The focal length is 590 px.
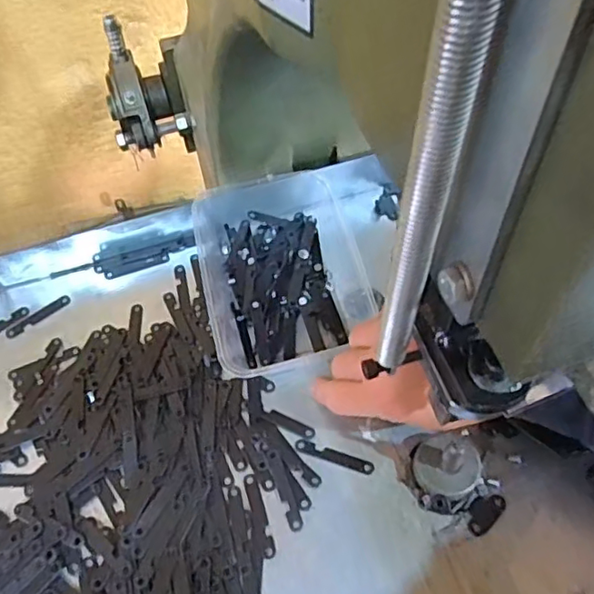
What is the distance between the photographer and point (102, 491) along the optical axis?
0.38 m

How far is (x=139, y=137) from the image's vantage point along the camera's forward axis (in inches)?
23.28

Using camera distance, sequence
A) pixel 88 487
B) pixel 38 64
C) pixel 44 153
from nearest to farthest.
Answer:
pixel 88 487 < pixel 38 64 < pixel 44 153

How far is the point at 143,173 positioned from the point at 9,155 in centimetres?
29.5

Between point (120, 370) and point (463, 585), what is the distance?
25.9 cm

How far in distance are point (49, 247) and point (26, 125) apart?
0.94m

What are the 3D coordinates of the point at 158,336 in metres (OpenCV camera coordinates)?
(-0.102, 0.029, 0.435)

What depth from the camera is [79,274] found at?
47.4cm

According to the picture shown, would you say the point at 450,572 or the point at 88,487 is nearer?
the point at 450,572

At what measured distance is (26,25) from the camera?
1.10 m

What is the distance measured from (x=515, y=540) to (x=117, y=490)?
0.24 metres

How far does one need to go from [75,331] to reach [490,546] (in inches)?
12.58

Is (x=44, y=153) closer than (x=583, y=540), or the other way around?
(x=583, y=540)

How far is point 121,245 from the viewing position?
1.583 ft

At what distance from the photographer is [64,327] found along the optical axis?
0.45m

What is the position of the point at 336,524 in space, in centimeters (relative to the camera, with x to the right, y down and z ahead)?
(2.4, 13.8, 36.0)

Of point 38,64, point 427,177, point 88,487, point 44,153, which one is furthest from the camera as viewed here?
point 44,153

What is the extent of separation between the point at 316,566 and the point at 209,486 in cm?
8.1

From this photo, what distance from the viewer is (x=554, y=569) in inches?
13.45

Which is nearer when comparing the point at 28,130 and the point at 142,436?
the point at 142,436

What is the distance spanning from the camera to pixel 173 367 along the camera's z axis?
415 millimetres

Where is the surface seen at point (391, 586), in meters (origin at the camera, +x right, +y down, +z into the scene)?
(0.054, 0.165, 0.339)

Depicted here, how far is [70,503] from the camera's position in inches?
14.59
